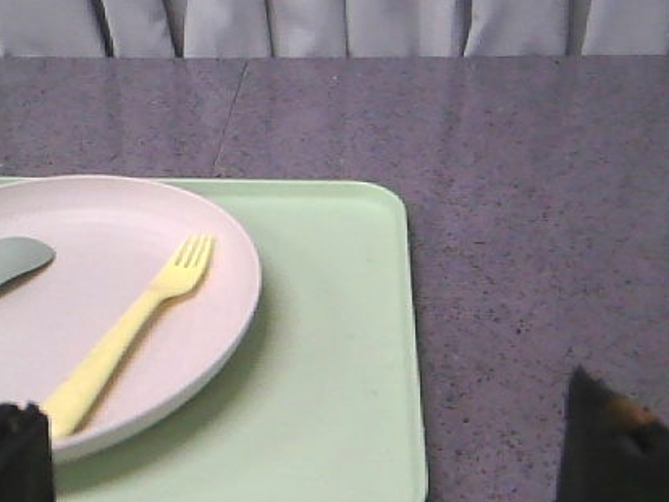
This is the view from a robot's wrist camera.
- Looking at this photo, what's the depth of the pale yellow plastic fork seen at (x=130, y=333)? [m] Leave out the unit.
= 0.403
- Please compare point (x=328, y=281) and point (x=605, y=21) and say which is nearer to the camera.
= point (x=328, y=281)
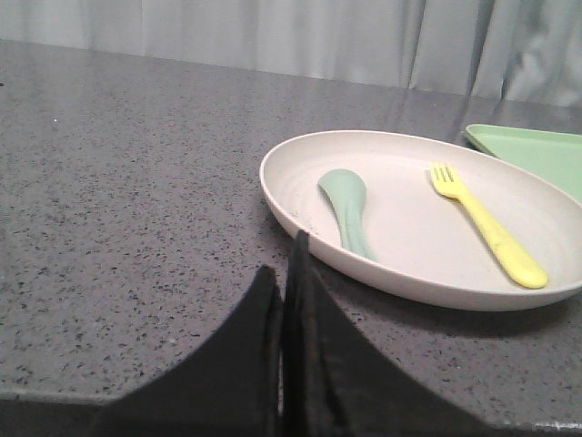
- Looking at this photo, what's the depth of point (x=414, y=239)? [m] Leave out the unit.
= 0.297
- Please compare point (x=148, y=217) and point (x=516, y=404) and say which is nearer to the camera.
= point (x=516, y=404)
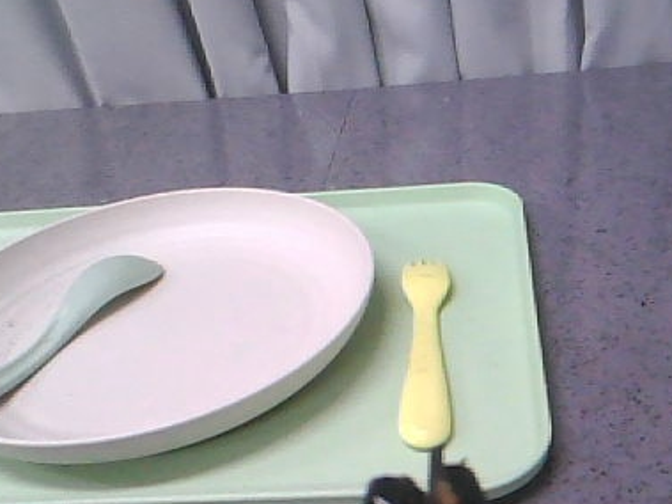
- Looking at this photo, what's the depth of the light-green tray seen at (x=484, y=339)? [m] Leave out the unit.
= 0.417
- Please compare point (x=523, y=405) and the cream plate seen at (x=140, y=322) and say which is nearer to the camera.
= point (x=523, y=405)
